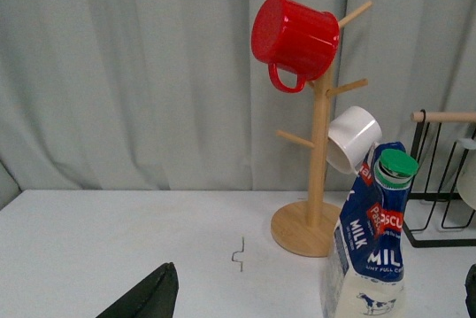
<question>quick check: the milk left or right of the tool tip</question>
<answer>Right.</answer>
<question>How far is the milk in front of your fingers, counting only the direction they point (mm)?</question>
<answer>147 mm.</answer>
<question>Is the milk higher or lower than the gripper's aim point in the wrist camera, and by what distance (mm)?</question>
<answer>Down 134 mm.</answer>
